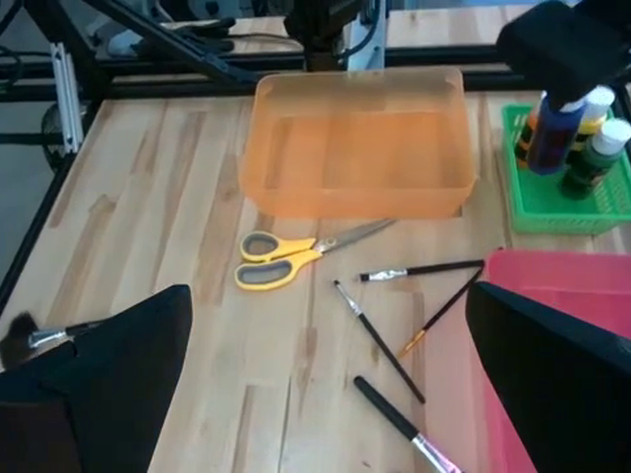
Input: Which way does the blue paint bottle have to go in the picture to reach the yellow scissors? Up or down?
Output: Down.
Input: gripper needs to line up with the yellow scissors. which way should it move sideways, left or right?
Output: Left.
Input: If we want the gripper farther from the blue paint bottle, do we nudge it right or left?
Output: Left.
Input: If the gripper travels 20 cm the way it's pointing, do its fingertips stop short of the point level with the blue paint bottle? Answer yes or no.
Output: Yes.
